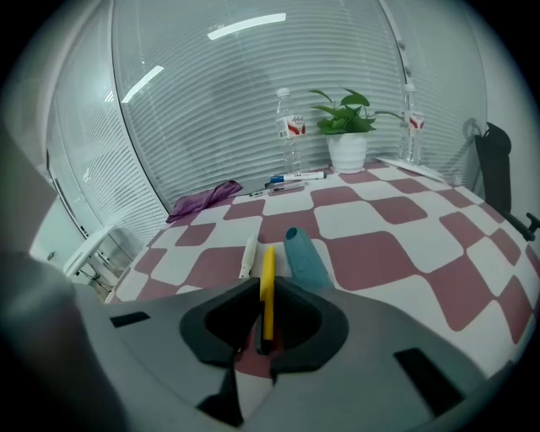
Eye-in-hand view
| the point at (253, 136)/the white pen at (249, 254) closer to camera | The white pen at (249, 254). |
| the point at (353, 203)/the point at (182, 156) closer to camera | The point at (353, 203). |
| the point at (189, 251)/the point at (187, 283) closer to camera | The point at (187, 283). |
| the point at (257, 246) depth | 16.3 centimetres. |
